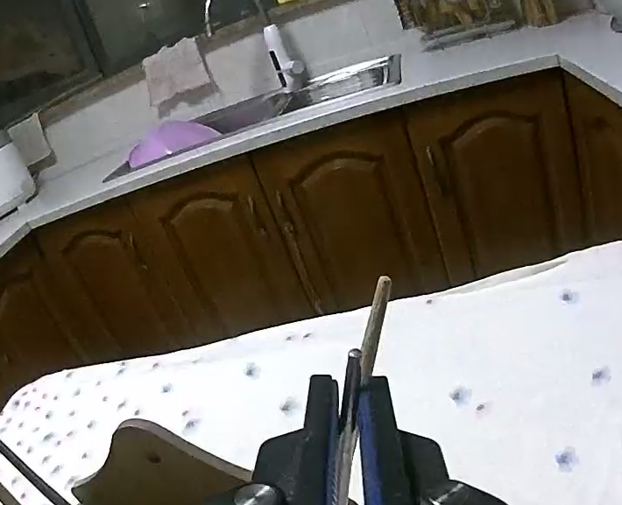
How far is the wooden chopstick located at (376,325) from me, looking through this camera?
15.2 cm
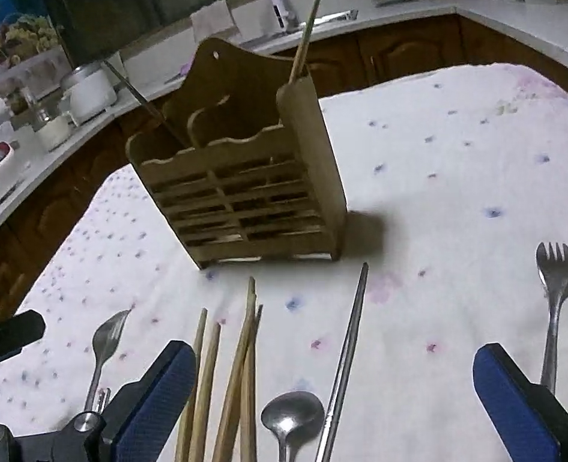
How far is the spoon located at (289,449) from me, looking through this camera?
18.1 cm
